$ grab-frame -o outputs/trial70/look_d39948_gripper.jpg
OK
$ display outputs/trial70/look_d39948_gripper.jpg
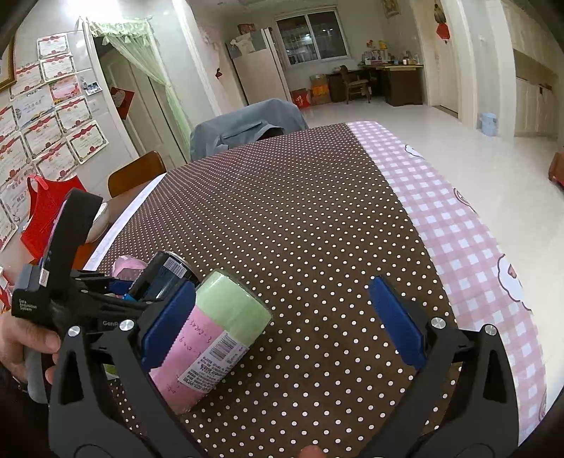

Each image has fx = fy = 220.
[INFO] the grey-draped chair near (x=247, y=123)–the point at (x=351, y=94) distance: 3467 mm
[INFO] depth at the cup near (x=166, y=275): 186 mm
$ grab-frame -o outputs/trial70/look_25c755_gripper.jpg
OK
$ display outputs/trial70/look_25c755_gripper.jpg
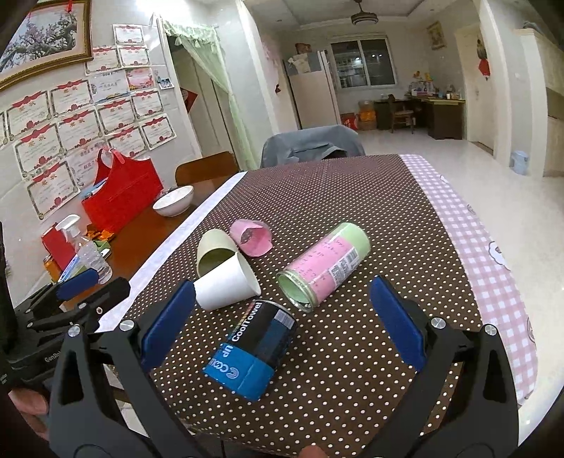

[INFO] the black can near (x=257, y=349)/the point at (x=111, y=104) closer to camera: The black can near (x=257, y=349)
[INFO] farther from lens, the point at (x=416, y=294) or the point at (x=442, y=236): The point at (x=442, y=236)
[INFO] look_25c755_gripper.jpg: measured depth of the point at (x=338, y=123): 3338 mm
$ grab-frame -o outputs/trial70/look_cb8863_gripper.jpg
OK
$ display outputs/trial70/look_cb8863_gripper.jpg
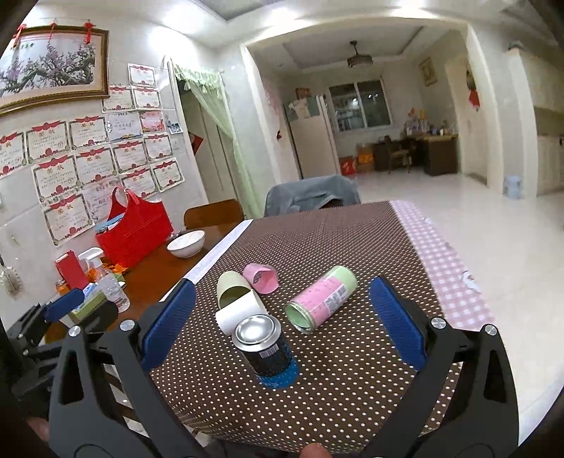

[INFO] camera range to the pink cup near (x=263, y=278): 469 mm
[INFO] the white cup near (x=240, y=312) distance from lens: 354 mm
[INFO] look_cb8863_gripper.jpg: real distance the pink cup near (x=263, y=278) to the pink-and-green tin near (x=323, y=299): 174 mm
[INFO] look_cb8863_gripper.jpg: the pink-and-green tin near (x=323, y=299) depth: 333 mm
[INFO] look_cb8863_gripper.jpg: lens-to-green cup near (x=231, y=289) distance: 399 mm
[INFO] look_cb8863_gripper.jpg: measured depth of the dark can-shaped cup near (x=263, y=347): 215 mm
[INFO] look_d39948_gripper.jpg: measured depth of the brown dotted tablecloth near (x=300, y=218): 287 mm
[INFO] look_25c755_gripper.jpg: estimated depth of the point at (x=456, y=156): 2062 mm
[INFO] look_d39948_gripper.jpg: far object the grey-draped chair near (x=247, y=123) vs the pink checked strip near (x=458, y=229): The grey-draped chair
